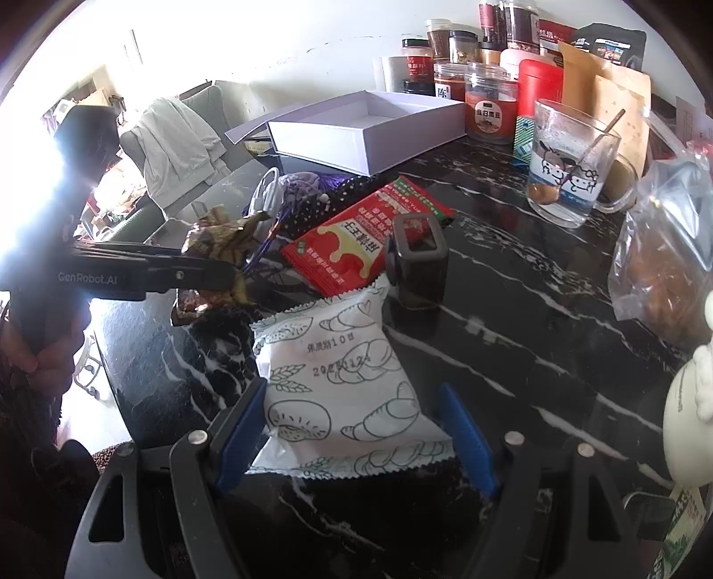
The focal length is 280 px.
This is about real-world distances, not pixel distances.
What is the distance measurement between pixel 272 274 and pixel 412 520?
0.648ft

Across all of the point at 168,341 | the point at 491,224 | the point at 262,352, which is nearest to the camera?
the point at 262,352

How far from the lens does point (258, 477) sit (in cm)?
12.3

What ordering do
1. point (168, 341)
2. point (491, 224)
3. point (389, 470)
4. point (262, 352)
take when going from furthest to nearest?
point (491, 224) → point (168, 341) → point (262, 352) → point (389, 470)

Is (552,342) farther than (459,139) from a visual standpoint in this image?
No

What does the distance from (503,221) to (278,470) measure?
0.835 ft

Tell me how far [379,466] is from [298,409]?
4.0 cm

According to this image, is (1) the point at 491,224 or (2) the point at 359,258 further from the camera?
(1) the point at 491,224

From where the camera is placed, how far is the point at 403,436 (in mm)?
95

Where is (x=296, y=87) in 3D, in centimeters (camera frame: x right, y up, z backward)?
(-19.5, 73.2, -67.7)

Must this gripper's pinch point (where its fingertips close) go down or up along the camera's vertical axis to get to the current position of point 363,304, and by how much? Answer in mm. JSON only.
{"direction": "up", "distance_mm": 38}

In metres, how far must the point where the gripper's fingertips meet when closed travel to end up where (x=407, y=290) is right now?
0.066

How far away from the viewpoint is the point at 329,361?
11.4 cm

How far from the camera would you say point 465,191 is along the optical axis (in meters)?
0.251

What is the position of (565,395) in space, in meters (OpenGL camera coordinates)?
(0.126, -0.053, -0.122)

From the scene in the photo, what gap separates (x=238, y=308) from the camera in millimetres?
198

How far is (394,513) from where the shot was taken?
10.4 centimetres

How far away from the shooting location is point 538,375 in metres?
0.133

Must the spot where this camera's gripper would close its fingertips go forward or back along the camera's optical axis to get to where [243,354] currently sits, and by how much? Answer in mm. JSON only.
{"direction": "forward", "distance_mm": 43}

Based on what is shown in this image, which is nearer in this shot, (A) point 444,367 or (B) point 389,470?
(B) point 389,470

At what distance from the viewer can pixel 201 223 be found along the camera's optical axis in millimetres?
182

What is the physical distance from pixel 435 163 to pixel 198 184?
2.915 ft

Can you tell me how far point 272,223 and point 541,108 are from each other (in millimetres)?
246

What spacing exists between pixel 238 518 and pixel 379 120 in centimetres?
58.1

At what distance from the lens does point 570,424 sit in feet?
0.363

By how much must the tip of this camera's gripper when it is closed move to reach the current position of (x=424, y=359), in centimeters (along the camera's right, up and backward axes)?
(3.9, 0.6, -2.4)

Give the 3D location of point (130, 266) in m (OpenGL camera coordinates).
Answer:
(-0.109, 0.020, -0.099)
